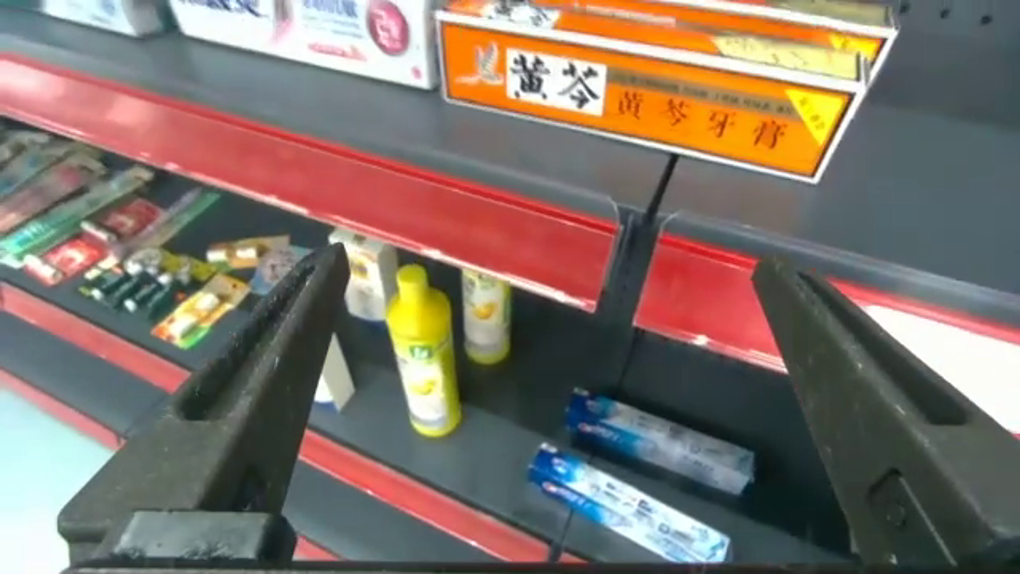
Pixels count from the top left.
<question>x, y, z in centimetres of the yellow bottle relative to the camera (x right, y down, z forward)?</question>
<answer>[-8.0, 2.6, 46.9]</answer>
